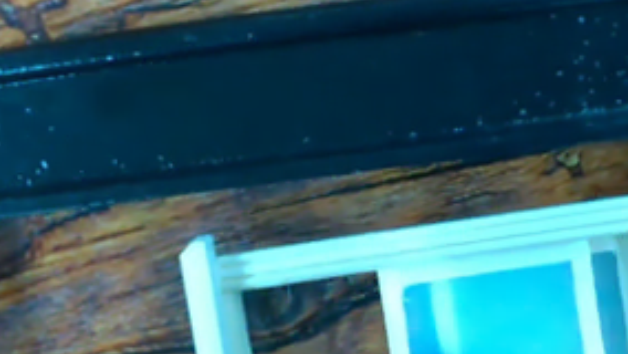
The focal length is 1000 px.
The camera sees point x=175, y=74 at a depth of 10.6in.
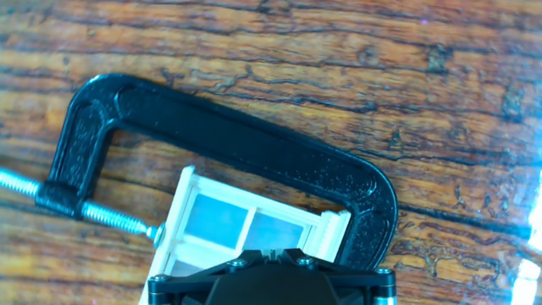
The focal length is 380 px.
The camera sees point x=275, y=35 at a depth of 12.7in.
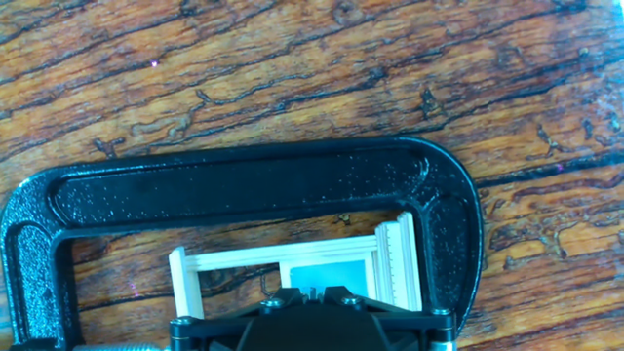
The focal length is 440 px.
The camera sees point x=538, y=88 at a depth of 10.7in.
